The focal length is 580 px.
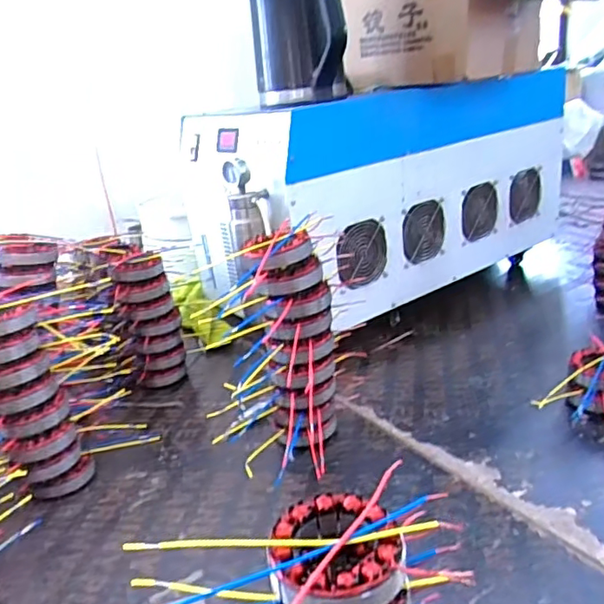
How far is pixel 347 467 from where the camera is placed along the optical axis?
0.724m

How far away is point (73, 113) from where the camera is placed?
5.788 feet

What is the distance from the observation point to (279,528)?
1.265 feet

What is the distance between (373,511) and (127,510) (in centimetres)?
42.2

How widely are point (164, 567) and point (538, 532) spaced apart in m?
0.390

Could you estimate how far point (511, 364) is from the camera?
0.932 m

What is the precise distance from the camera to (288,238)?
689mm

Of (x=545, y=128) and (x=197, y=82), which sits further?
(x=197, y=82)

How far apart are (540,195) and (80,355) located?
1001mm

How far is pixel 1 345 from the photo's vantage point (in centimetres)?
68.1

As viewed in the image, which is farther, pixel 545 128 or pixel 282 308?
pixel 545 128

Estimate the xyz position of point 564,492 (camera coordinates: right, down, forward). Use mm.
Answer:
(293, 212, 647)

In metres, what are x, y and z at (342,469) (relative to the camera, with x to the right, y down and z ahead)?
(0.050, 0.209, 0.725)

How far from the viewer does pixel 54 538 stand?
2.217 feet

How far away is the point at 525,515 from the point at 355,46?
84.0 centimetres

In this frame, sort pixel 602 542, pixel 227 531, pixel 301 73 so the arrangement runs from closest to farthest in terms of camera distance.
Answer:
pixel 602 542
pixel 227 531
pixel 301 73

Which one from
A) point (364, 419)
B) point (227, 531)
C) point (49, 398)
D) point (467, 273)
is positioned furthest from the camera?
point (467, 273)

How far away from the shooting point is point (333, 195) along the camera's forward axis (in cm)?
92.2

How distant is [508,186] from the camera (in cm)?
119.3

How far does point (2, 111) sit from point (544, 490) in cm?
176.4

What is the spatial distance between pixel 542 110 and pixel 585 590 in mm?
1095

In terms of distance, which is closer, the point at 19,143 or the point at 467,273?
the point at 467,273

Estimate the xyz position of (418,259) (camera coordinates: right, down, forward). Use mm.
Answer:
(217, -80, 1078)
